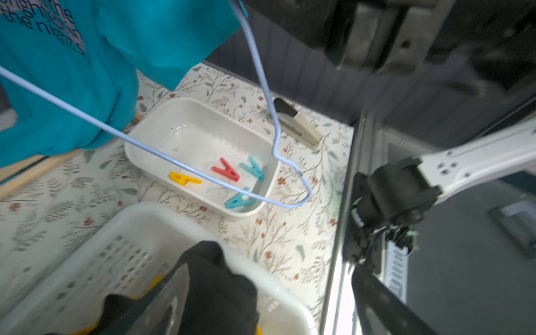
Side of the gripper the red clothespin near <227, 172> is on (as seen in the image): left
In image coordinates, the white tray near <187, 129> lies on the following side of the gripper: left.
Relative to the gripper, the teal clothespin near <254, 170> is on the left.
